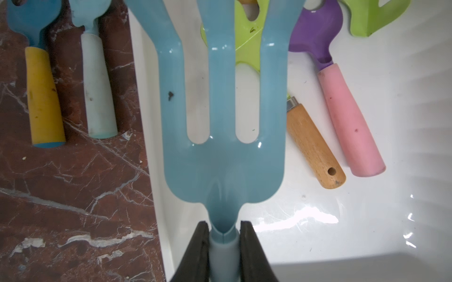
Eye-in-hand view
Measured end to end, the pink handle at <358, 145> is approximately 101 millimetres.
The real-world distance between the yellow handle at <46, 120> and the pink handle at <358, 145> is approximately 314 millimetres.
